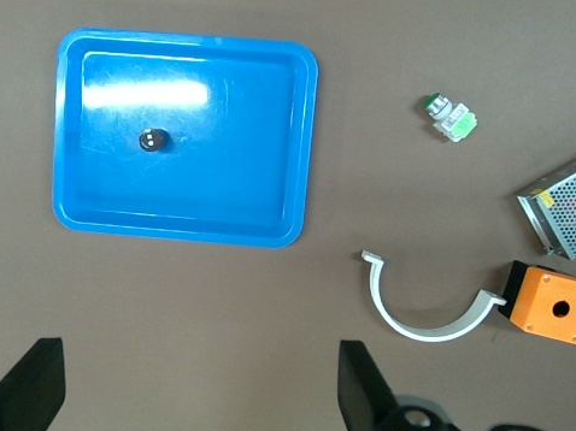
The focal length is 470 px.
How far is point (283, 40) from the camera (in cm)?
60.8
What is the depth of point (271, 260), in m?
0.646
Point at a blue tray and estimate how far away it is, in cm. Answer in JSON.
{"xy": [228, 101], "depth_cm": 62.1}
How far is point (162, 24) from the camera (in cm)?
61.1
